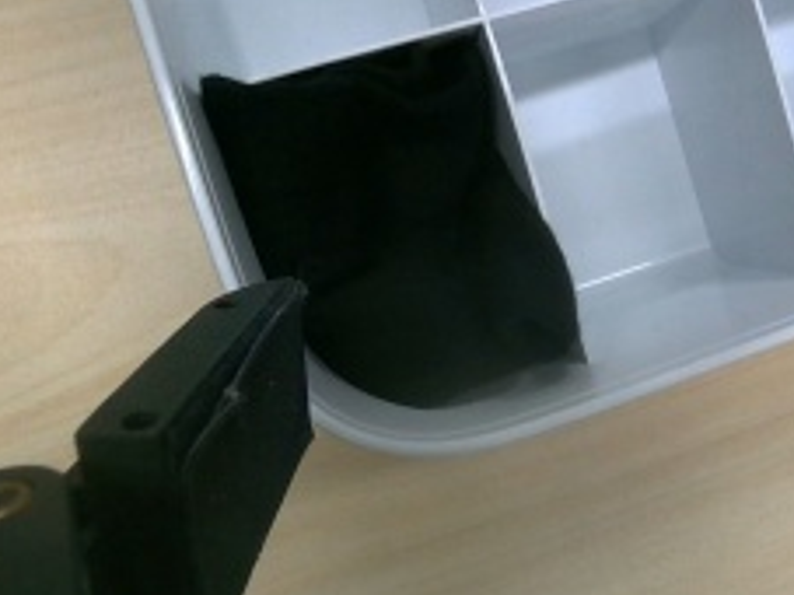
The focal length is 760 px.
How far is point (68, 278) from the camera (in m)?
0.194
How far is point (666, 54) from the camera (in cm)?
21.5
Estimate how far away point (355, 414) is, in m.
0.139
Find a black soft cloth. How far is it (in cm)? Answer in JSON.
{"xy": [386, 211], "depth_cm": 16.1}
